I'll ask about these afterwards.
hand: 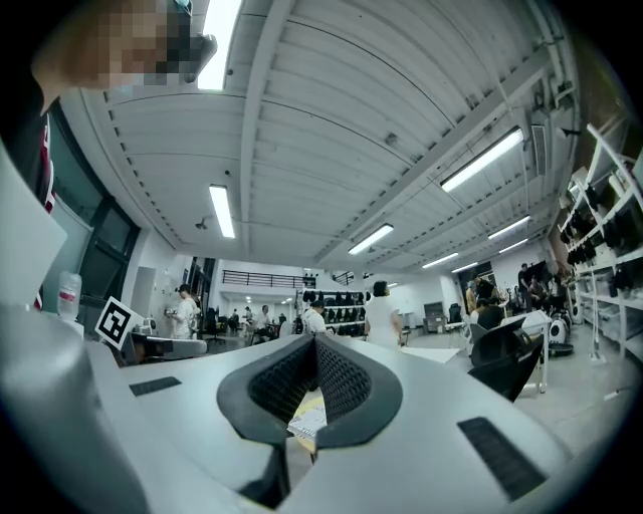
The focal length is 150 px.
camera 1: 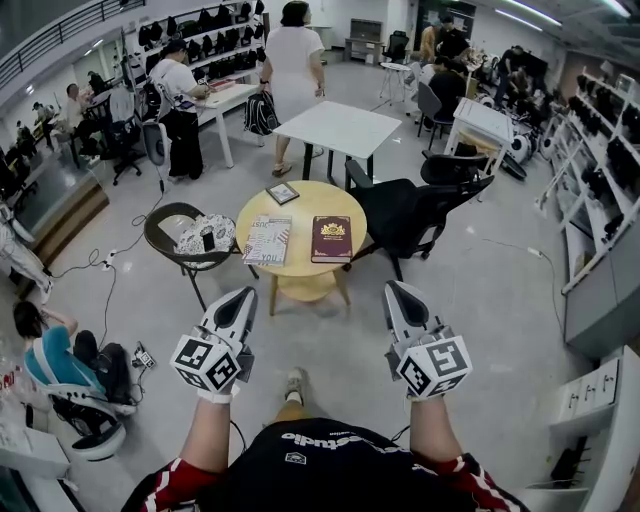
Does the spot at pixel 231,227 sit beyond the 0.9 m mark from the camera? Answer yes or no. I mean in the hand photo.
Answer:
yes
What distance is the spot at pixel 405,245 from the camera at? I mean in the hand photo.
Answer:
Estimated at 3.93 m.
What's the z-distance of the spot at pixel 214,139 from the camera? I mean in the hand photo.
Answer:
That's 1.22 m.
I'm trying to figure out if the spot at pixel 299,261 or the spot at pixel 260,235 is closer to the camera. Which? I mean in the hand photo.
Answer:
The spot at pixel 260,235.
